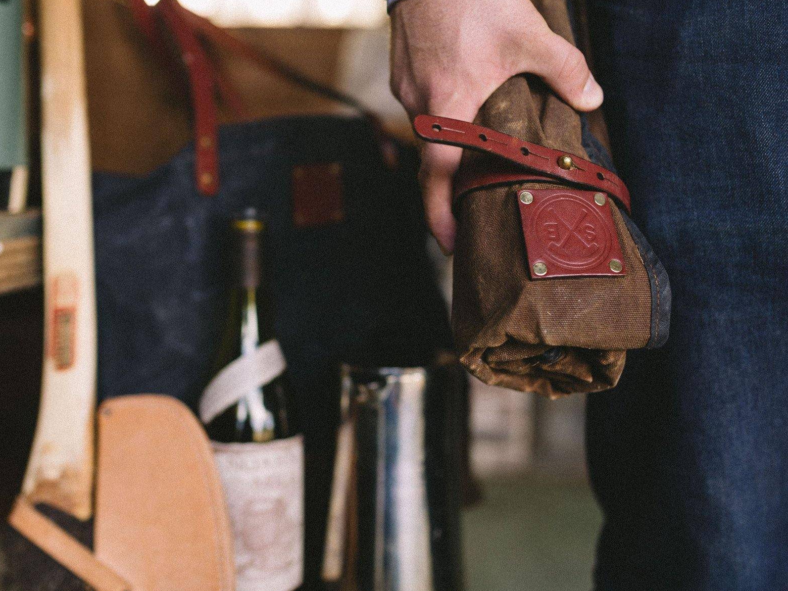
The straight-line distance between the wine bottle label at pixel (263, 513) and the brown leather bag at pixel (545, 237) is 39 centimeters.
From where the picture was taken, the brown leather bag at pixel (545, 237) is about 53 centimeters away.
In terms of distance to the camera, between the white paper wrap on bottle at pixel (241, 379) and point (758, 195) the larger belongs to the white paper wrap on bottle at pixel (241, 379).
